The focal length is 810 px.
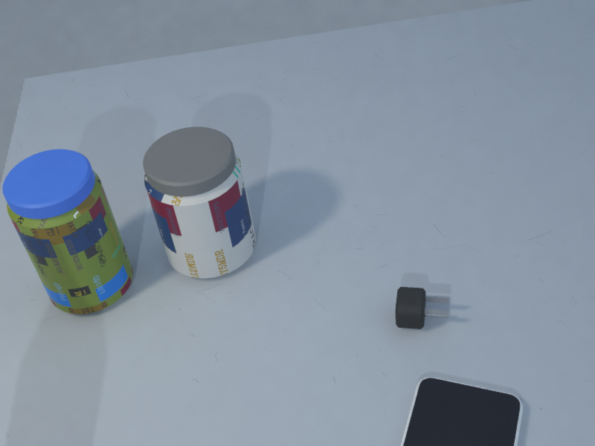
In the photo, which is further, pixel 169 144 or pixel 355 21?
pixel 355 21

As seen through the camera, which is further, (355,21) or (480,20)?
(355,21)

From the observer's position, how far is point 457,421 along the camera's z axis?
0.572 m

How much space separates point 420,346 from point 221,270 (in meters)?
0.183

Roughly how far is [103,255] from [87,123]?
0.284m

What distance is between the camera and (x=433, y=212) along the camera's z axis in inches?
29.00

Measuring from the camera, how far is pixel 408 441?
0.565 meters

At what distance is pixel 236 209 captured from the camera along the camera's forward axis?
667 millimetres

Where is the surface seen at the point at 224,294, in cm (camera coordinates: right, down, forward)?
(-6.2, 6.1, 69.1)

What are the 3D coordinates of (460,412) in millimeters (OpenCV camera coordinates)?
(117, 136, 577)

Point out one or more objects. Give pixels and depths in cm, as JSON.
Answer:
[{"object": "charger", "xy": [416, 308], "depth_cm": 62.6}]

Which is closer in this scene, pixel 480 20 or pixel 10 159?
pixel 10 159

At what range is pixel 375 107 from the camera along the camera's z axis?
0.859 m

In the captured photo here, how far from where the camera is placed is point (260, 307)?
677mm

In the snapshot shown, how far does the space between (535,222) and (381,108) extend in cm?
22.2

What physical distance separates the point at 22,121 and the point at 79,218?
0.341 metres

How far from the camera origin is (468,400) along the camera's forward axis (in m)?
0.583

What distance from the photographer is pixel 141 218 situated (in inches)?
30.36
